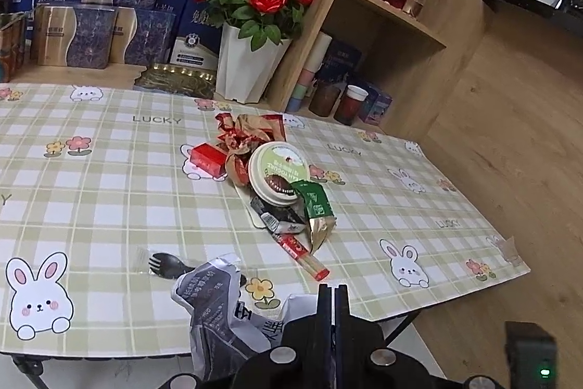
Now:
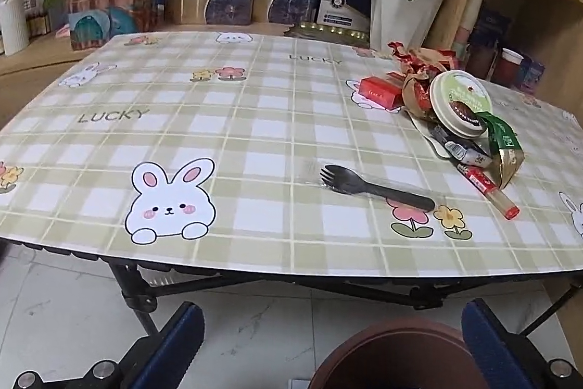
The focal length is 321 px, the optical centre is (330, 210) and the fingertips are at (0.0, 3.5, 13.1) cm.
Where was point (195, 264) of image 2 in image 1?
[66, 354]
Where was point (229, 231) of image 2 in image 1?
[85, 324]
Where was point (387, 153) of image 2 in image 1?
[208, 230]
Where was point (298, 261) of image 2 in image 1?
[137, 345]
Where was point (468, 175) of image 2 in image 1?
[281, 243]
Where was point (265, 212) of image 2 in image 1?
[109, 303]
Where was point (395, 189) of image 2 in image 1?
[211, 270]
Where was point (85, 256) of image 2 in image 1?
out of view
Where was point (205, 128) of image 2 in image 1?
[57, 217]
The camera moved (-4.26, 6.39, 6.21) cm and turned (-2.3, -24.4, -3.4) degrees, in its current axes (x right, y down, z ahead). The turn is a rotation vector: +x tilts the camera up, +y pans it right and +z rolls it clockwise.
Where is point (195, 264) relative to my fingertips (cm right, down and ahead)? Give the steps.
Match in image 1: (66, 354)
Lens distortion: too large to triangulate
Estimated depth ≈ 19.2 cm
Right of the camera ≈ -8.7 cm
Down from the camera ≈ 3.5 cm
Offset = (right, down, depth) − fingertips = (-8.7, 3.5, 19.2) − (0.0, 3.5, 13.1) = (-8.7, 0.0, 6.1) cm
If I closed now, would that point be between the fingertips? no
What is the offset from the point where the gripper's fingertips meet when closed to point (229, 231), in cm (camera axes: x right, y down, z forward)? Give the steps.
Match in image 1: (85, 324)
Lens distortion: too large to triangulate
Estimated depth ≈ 21.7 cm
Right of the camera ≈ -7.1 cm
Down from the camera ≈ 1.5 cm
Offset = (right, down, depth) − fingertips = (-7.1, 1.5, 21.7) − (0.0, 3.5, 13.1) = (-7.1, -2.0, 8.6) cm
If I closed now, would that point be between the fingertips? no
